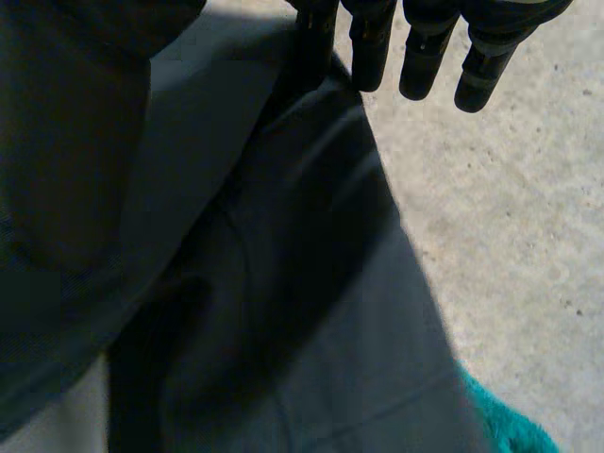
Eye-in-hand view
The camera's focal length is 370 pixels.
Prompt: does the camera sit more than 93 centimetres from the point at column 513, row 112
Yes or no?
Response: no

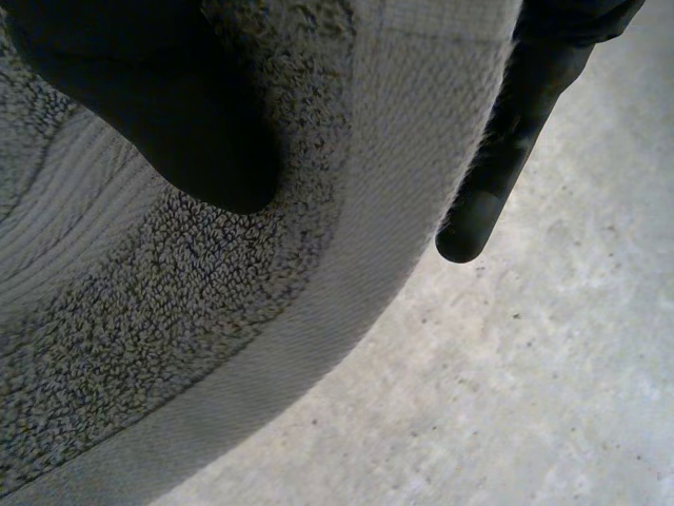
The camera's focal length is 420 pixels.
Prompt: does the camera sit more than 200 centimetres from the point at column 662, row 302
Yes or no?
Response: no

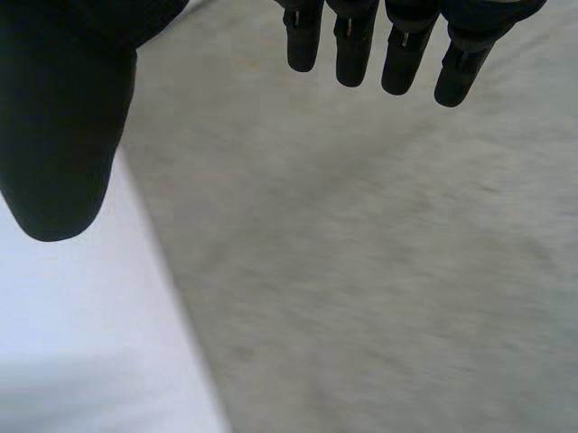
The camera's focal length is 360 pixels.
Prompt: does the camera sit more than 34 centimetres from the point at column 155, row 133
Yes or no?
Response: yes

